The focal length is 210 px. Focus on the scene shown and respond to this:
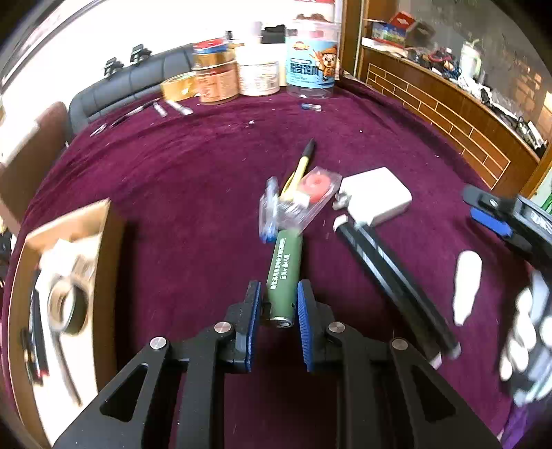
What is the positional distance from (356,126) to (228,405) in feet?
1.219

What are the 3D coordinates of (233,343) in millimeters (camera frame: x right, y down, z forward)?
(-17, 43, 73)

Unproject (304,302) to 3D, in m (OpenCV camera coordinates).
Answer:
(0.013, 0.033, 0.098)

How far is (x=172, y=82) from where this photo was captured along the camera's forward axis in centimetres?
35.3

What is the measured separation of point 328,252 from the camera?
168 mm

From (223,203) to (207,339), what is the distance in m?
0.146

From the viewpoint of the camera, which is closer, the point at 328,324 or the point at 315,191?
the point at 328,324

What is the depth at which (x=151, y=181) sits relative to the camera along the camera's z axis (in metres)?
0.220

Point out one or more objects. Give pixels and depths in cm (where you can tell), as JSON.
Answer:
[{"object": "clear plastic packet", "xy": [297, 204]}, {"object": "white charger block", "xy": [376, 199], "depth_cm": 16.8}, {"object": "cardboard box", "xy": [100, 242], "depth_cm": 12.9}, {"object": "tabletop", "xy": [193, 180], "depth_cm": 21.7}, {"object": "long black bar", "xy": [393, 280], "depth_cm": 14.0}, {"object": "green cylinder", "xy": [285, 273], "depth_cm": 12.8}]

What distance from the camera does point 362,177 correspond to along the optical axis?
7.11 inches

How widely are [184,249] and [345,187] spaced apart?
0.152m

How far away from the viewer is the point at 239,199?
20.0cm

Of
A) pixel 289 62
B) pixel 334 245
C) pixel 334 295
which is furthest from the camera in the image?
pixel 289 62

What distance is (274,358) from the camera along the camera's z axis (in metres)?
0.123

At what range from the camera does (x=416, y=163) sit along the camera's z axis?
0.242m

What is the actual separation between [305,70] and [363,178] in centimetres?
26.6

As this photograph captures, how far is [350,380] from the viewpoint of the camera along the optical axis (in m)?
0.050

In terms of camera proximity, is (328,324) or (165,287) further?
(165,287)
